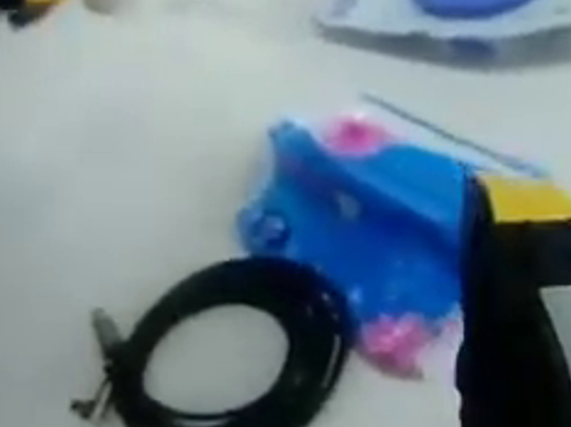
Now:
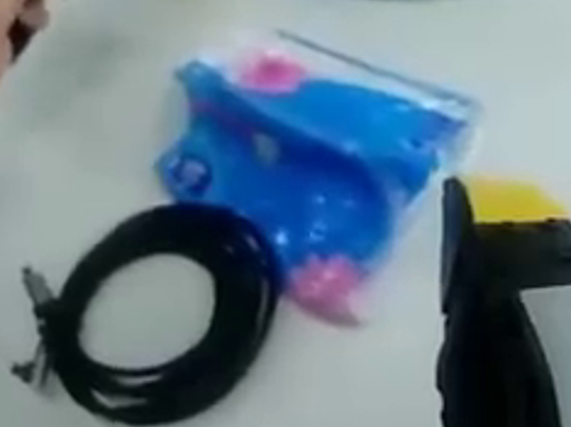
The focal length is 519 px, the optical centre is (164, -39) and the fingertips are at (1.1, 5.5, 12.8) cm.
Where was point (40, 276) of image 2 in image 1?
[110, 319]
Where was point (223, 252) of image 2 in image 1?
[296, 306]
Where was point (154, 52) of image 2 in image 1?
[238, 108]
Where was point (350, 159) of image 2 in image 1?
[429, 224]
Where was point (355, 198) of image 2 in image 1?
[431, 261]
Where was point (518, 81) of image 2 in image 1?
out of view
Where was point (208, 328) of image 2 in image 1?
[277, 377]
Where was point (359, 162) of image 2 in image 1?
[438, 227]
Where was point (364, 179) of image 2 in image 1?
[442, 243]
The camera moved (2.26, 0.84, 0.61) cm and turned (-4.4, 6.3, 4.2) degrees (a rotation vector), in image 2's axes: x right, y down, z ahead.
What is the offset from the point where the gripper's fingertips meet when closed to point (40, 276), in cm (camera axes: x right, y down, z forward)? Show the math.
In image 1: (110, 319)
Lens distortion: too large to triangulate
Depth: about 21.5 cm
Right of the camera: about -6.1 cm
Down from the camera: about 15.5 cm
From the fingertips = (right, down, depth) - fingertips = (-6.1, 15.5, 21.5) - (1.1, 5.5, 12.8) = (-7.2, 10.0, 8.7) cm
If I closed now, would that point be between the fingertips? no
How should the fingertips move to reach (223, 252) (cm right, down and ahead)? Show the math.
In image 1: (296, 306)
Lens distortion: too large to triangulate
Depth: about 19.2 cm
Right of the camera: about 2.5 cm
Down from the camera: about 12.2 cm
From the fingertips = (right, down, depth) - fingertips = (2.5, 12.2, 19.2) - (1.1, 5.5, 12.8) = (1.4, 6.7, 6.4) cm
If I closed now, would that point be between the fingertips? no
